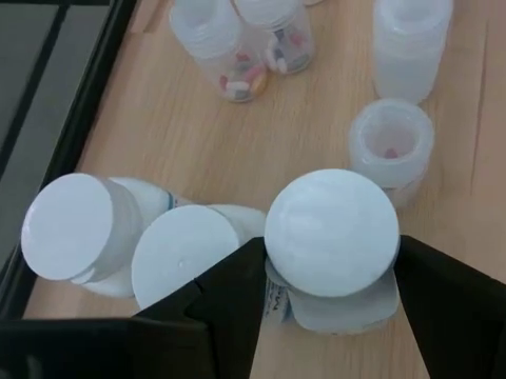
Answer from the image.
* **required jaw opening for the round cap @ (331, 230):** 3.8 centimetres
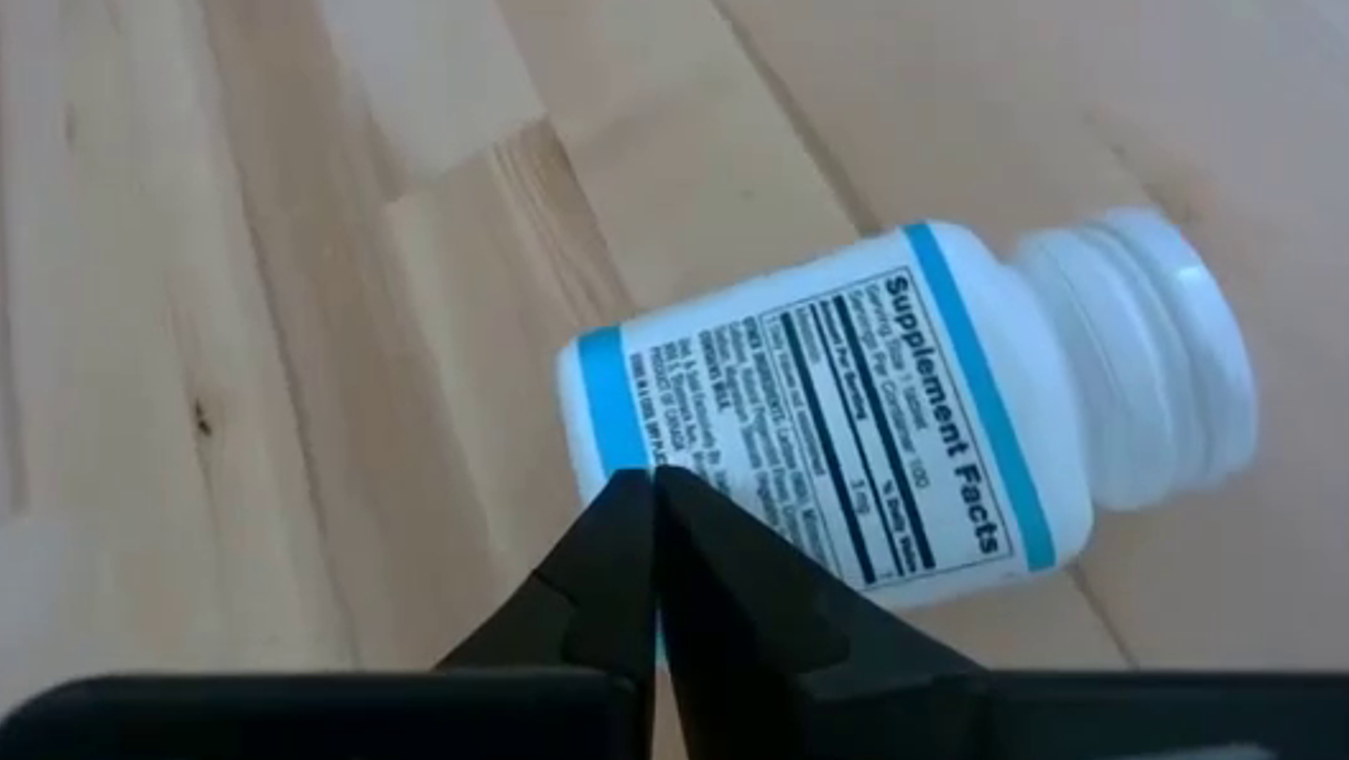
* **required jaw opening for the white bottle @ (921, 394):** 6.2 centimetres
